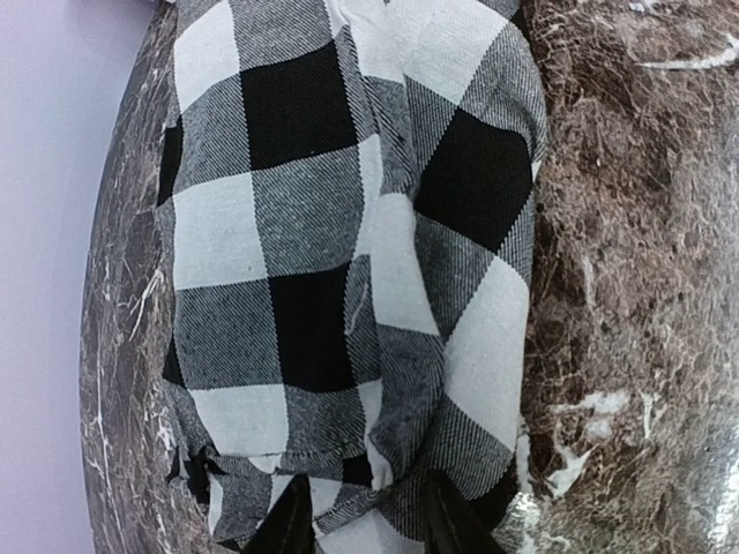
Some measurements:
Query: How much up or down, in gripper terms, separates the jaws' aim from the cloth at (352, 156)? Use millimeters. No need to be exact. Write numbers in words.
Result: seventy-four millimetres up
Query: How far forward of the tool tip is the cloth at (352, 156), along the tool axis? Use millimeters. No need to be exact. Write numbers in words.
Result: fifty-four millimetres
Query: My fingers vs the cloth at (352, 156): how far apart, left to right? Use millimeters. No need to be exact. Write numbers in words.
Result: five millimetres to the left
